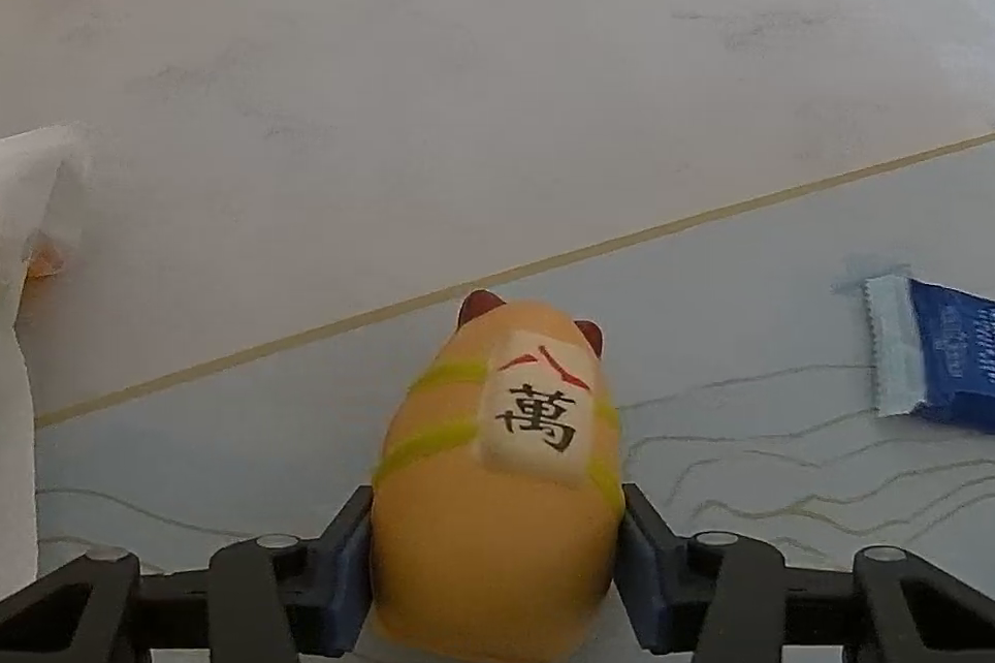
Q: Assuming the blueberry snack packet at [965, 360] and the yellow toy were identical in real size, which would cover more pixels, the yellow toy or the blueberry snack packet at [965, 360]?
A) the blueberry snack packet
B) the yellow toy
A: B) the yellow toy
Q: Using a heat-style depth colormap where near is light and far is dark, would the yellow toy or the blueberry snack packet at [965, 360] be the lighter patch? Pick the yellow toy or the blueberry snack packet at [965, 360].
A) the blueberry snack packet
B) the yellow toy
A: B) the yellow toy
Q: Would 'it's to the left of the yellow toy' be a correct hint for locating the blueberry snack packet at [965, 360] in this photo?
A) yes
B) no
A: B) no
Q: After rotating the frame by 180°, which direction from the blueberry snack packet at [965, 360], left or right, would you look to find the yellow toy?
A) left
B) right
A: B) right
